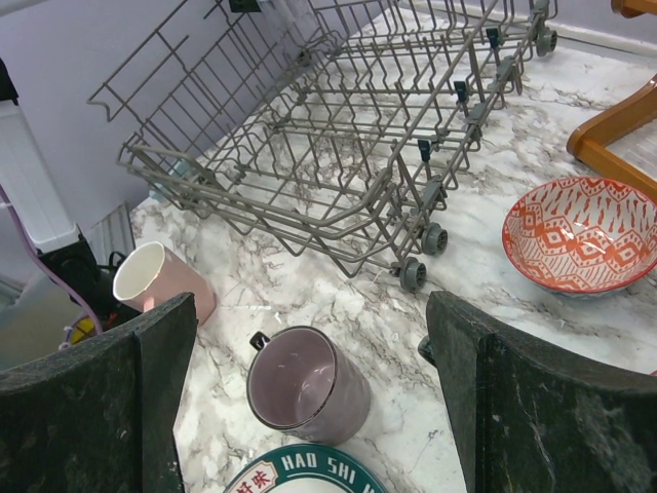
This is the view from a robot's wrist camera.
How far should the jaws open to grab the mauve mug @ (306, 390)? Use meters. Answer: 0.115
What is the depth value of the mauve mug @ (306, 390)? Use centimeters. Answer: 41.5
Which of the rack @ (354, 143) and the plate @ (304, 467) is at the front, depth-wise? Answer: plate
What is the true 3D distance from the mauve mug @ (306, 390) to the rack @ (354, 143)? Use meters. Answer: 0.383
